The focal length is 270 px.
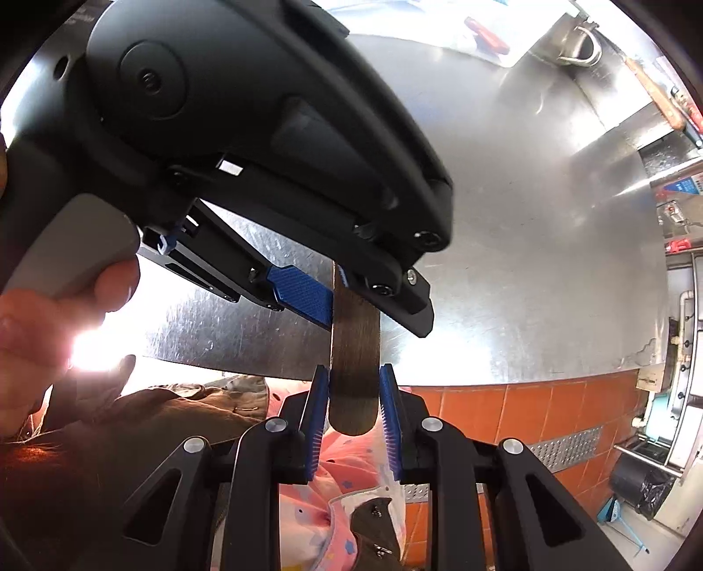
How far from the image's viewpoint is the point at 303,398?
4.08 inches

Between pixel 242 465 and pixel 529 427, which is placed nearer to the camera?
pixel 242 465

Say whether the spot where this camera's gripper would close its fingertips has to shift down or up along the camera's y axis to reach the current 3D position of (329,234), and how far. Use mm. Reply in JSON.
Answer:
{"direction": "up", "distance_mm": 57}

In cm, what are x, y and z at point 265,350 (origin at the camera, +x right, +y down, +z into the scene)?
(-7.7, 4.0, 22.8)

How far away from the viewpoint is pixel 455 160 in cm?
24.4

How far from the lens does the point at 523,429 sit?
1085mm

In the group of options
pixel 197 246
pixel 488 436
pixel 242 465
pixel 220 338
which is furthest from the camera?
pixel 488 436

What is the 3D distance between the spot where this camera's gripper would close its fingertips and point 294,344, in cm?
11.2

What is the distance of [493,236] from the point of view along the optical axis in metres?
0.239

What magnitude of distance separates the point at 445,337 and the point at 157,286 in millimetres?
286

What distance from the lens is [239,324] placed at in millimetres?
227

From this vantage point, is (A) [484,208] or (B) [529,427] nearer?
(A) [484,208]

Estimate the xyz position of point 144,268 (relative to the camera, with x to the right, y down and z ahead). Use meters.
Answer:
(-0.227, -0.040, 0.228)

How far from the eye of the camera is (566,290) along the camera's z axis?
23.9cm

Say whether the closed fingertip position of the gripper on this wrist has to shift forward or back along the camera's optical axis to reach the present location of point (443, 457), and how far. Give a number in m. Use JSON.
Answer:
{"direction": "back", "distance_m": 0.062}

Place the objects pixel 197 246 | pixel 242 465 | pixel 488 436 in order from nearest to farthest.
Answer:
pixel 242 465, pixel 197 246, pixel 488 436

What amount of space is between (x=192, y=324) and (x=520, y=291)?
0.322m

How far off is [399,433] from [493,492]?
0.128 ft

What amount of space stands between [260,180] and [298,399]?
0.081 m

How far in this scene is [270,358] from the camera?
227 millimetres

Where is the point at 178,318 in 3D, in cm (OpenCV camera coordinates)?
(-17.1, 1.3, 22.4)

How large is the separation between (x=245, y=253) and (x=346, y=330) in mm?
64

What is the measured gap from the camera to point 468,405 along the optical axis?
107.8 cm

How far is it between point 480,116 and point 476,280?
217 mm

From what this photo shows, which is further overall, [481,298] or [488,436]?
[488,436]

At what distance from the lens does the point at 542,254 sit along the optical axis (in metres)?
0.241

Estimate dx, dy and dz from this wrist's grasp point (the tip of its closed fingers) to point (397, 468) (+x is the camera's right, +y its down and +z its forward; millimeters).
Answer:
(12, 14, -57)
